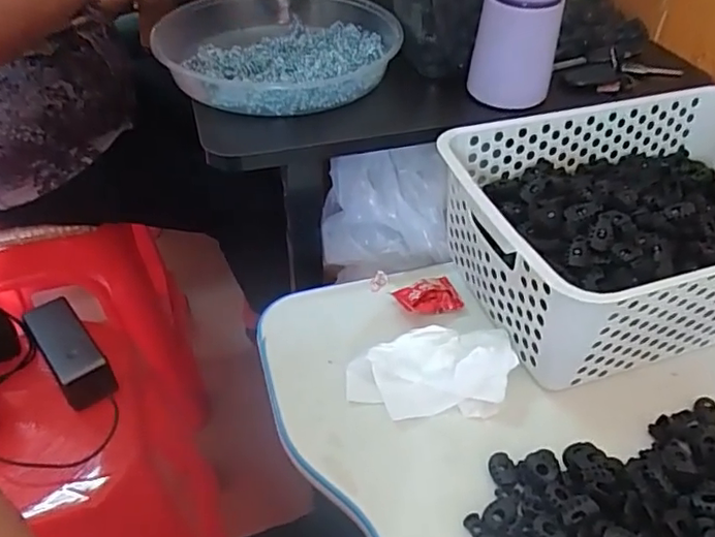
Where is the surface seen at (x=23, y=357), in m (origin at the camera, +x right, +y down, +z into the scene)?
(-0.394, 0.105, 0.712)

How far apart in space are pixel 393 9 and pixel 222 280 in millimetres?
916

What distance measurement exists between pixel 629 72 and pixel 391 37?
24.5cm

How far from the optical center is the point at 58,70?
783 millimetres

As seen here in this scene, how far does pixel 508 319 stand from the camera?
451mm

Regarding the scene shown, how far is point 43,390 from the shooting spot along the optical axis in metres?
0.693

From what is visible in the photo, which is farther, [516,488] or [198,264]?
[198,264]

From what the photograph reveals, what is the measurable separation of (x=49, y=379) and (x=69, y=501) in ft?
0.560

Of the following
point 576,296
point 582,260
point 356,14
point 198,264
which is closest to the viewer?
point 576,296

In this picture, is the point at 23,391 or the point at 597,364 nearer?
the point at 597,364

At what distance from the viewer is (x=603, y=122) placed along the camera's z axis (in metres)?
0.543

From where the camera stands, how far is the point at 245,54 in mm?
608

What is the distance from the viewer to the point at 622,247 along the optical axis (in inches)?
16.60

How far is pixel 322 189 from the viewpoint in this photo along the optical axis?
0.639 m

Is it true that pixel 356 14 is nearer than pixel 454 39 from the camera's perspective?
No

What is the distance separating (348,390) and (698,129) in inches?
16.72

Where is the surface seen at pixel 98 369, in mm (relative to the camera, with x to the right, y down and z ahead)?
(-272, 106, 636)

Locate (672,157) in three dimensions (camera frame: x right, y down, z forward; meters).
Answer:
(0.303, -0.107, 0.583)

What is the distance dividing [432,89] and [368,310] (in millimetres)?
231

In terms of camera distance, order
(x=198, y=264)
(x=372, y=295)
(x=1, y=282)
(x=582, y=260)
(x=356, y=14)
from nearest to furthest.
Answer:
(x=582, y=260) → (x=372, y=295) → (x=356, y=14) → (x=1, y=282) → (x=198, y=264)

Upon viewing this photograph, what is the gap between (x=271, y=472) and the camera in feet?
3.585

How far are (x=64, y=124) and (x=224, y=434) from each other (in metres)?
0.661

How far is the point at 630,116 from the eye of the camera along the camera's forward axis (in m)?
0.548
